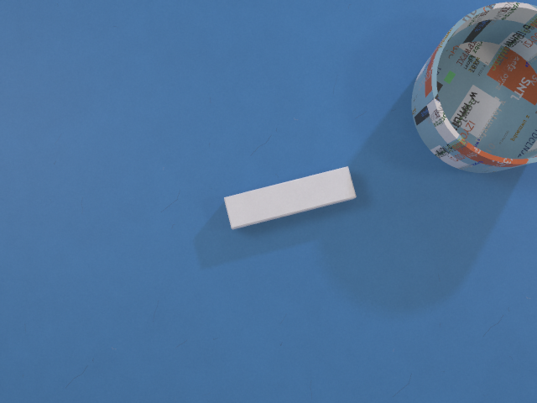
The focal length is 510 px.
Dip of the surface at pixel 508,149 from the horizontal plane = 0 degrees
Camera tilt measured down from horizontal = 85 degrees
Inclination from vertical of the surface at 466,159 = 2 degrees
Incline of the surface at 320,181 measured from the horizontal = 0 degrees
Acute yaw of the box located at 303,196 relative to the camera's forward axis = 77 degrees
